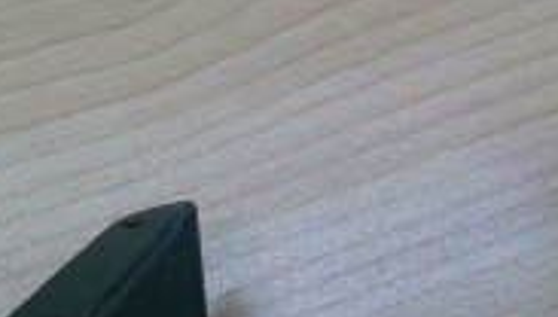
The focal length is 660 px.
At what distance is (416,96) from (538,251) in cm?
3.8

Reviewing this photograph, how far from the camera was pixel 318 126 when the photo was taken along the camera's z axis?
12.6cm

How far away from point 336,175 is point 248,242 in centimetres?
2.0

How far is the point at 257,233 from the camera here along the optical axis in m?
0.116

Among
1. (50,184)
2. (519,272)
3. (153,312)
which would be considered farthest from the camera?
(50,184)

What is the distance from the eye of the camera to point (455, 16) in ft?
0.449

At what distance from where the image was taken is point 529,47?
0.427 ft

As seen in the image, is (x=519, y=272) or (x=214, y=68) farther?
(x=214, y=68)

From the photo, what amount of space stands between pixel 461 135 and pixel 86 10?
3.30 inches

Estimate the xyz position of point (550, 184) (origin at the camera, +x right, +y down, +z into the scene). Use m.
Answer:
(0.049, 0.005, 0.113)

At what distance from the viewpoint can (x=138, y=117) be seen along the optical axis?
0.436 feet

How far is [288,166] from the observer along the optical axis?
123 millimetres

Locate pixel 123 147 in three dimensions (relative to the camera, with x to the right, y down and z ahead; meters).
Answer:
(-0.028, -0.002, 0.129)

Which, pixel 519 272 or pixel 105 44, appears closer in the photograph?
pixel 519 272

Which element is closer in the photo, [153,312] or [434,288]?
[153,312]

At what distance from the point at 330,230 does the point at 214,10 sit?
5.8 cm

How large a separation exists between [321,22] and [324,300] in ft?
0.198

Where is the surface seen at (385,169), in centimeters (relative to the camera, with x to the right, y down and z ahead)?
(2.0, 0.2, 11.9)

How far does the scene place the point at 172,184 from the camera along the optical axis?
124 mm

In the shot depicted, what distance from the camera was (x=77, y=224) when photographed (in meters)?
0.122

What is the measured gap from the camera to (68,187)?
126 millimetres

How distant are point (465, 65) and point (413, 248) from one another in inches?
1.62

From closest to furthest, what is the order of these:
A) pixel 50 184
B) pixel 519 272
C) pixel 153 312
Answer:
pixel 153 312 < pixel 519 272 < pixel 50 184
